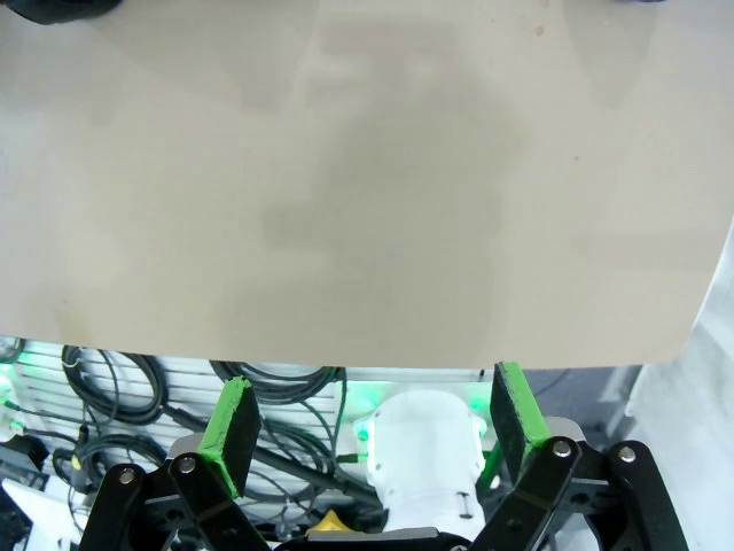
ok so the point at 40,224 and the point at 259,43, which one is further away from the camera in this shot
the point at 40,224

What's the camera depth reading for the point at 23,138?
23.4 cm

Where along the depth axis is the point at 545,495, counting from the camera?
7.6 cm

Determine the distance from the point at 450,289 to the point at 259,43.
21.2 cm

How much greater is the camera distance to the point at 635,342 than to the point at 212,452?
23.3 cm

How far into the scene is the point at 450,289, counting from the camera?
30.2 cm

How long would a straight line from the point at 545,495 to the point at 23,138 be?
38.4 cm

